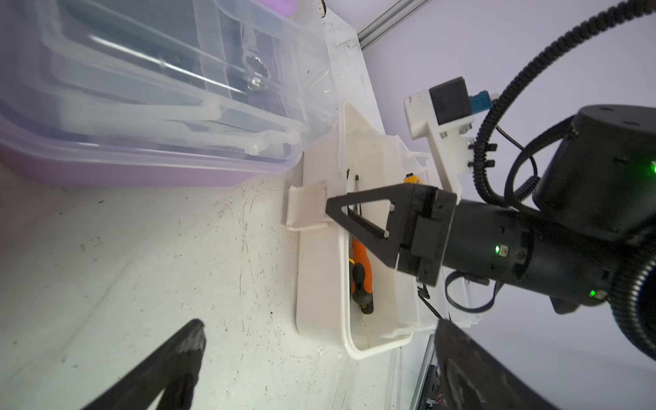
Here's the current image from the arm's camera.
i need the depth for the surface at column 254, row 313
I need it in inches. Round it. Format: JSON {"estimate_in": 8}
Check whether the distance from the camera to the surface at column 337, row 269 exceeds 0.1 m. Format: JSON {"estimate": true}
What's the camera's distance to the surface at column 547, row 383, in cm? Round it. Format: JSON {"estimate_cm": 54}
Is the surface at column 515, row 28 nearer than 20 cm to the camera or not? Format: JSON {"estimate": false}
